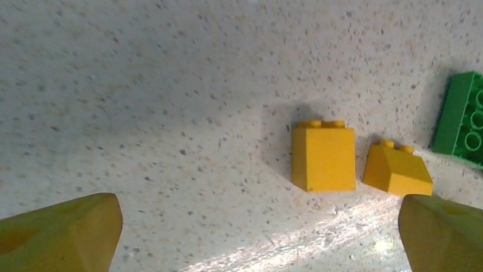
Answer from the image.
Operator: If a push sent the yellow-orange lego at (322, 145) sliding toward the green lego at (470, 119), which direction would it head from the camera's viewpoint, left or right?
Robot: Right
Operator: Someone who gets it wrong says the green lego at (470, 119) is on which side of the gripper in the camera view, left or right?
Robot: Left
Operator: Which way should I slide the picture under the crop box to centre the yellow-orange lego at (322, 145), right or left?
Robot: Left
